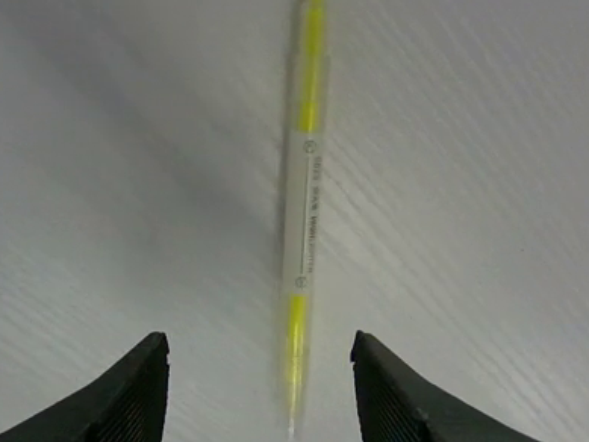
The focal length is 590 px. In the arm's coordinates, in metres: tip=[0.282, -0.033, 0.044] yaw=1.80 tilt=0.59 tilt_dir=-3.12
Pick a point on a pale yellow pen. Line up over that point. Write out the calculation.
Pale yellow pen: at (305, 146)
Spot straight below the gripper: (241, 293)
Offset right in the picture: about 0.020 m
Offset up in the picture: about 0.046 m
Picture right, in the arm's axes = (cos(yaw), sin(yaw)) = (cos(1.80), sin(1.80)) = (-0.227, 0.974)
Picture up, in the arm's axes = (-sin(yaw), cos(yaw)) = (-0.974, -0.227)
Move = offset right * picture right + offset up * picture up = 0.020 * (-0.227, 0.974) + 0.046 * (-0.974, -0.227) = (-0.049, 0.009) m
Goal = tip + move = (0.282, -0.033) + (-0.049, 0.009) = (0.233, -0.024) m
Distance to move = sqrt((-0.049)^2 + 0.009^2) = 0.050 m
Lined up before moving (within 0.02 m)? 0.050 >= 0.02, so no
